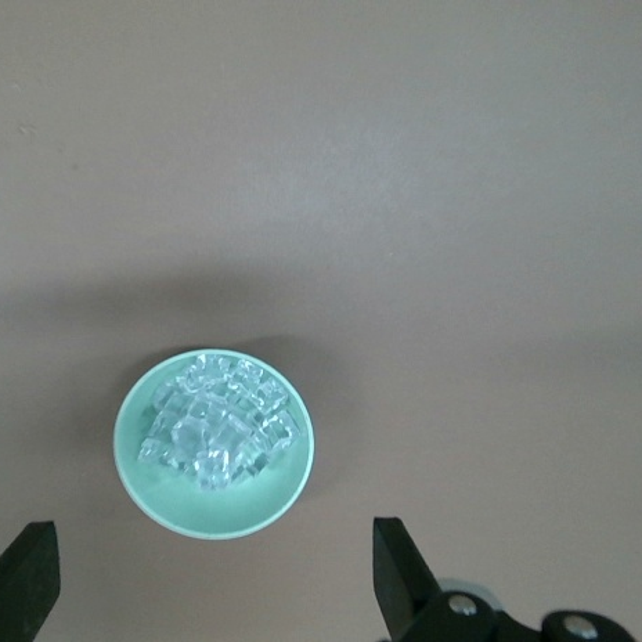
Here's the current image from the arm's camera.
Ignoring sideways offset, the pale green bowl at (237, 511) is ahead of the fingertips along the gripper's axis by 0.207 meters.
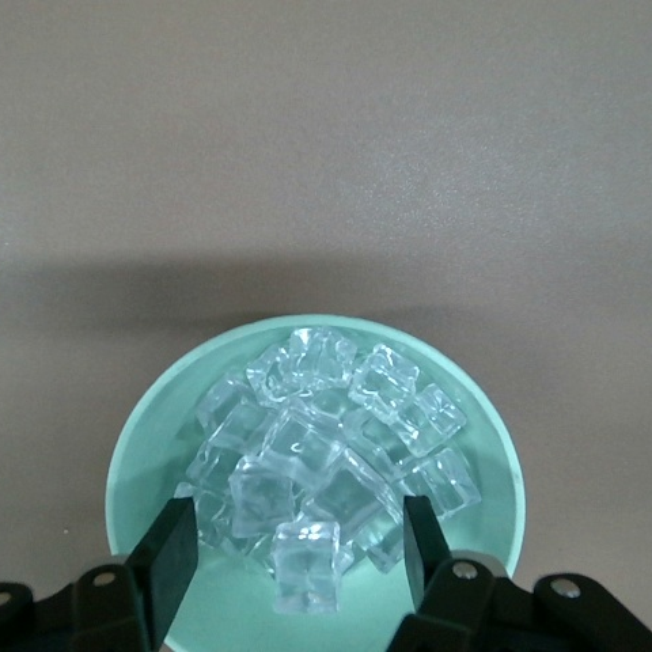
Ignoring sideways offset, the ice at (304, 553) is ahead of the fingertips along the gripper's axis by 0.022 meters.
